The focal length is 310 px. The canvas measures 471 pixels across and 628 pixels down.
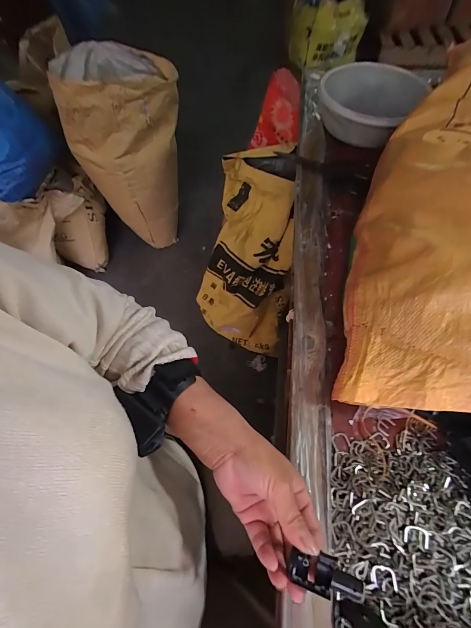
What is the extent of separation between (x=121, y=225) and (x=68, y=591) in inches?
56.36

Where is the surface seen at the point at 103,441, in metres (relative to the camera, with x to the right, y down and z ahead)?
(-0.084, 0.081, 0.197)

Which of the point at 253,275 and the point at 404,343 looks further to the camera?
the point at 253,275

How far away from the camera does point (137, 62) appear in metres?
1.098

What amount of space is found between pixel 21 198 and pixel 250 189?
31.02 inches

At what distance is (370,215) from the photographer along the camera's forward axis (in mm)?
435

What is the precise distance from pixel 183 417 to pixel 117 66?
135.8 cm

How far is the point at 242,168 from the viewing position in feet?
2.706

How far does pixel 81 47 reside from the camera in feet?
3.125

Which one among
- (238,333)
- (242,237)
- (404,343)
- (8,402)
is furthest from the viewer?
(238,333)

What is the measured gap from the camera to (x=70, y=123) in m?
1.012

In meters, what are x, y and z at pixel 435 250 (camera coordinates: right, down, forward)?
(0.214, -0.068, 0.332)

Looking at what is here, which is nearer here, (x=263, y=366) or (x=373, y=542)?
(x=373, y=542)

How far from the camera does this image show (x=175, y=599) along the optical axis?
0.886 feet

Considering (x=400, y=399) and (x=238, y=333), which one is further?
(x=238, y=333)

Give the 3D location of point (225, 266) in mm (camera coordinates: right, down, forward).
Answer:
(-33, -155, 1010)

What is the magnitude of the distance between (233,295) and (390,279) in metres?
0.752

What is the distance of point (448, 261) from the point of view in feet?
1.046

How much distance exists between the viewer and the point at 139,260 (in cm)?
143.0

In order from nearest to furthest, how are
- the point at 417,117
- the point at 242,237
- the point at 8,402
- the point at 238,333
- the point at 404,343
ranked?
the point at 8,402
the point at 404,343
the point at 417,117
the point at 242,237
the point at 238,333

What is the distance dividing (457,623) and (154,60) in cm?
146.4

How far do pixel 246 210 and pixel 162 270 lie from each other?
633 mm

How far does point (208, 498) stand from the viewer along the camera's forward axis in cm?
42.3
